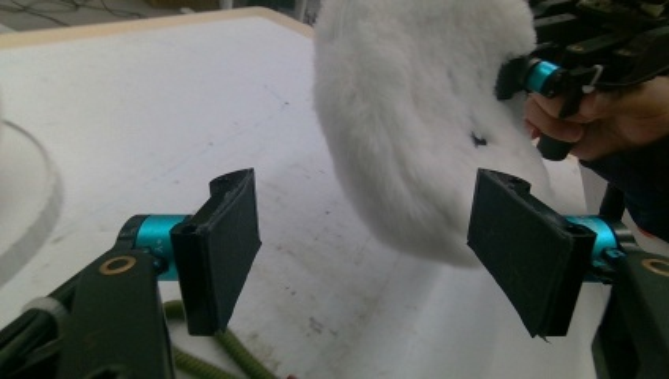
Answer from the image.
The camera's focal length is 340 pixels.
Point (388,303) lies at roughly twenty centimetres from the camera.
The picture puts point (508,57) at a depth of seventeen centimetres.
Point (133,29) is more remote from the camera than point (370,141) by twenty-four centimetres.
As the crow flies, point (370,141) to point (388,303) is ten centimetres.
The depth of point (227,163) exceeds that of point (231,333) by nine centimetres.
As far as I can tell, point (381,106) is fourteen centimetres from the camera.
